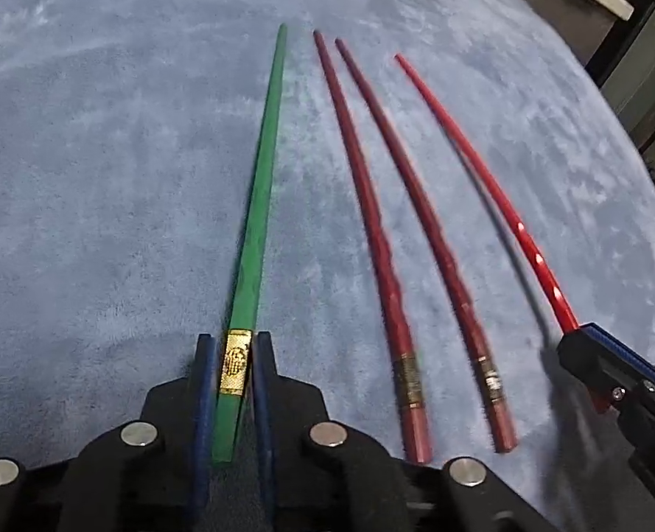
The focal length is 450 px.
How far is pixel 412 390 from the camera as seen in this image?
0.153 meters

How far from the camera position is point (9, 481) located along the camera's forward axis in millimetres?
53

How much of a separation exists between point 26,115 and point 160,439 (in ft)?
0.501

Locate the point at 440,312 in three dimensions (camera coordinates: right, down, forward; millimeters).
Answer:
(46, 19, 180)

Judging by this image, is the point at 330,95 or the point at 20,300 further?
the point at 330,95

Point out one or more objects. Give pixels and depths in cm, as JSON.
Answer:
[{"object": "green chopstick", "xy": [259, 208], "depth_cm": 16.5}]

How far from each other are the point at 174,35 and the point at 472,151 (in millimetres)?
174

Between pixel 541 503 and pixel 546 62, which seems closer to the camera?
pixel 541 503

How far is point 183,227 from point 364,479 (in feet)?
0.374

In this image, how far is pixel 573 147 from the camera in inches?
12.25

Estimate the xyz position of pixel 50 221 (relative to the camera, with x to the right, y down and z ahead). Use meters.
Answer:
(-0.094, -0.014, 0.134)

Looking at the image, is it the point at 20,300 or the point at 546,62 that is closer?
the point at 20,300

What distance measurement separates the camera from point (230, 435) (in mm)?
118

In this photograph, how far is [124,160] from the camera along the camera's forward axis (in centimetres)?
15.8

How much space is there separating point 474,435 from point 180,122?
0.567 feet

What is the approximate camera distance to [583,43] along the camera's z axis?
909mm

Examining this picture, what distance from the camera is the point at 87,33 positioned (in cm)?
18.6

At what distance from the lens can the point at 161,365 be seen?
5.04 inches
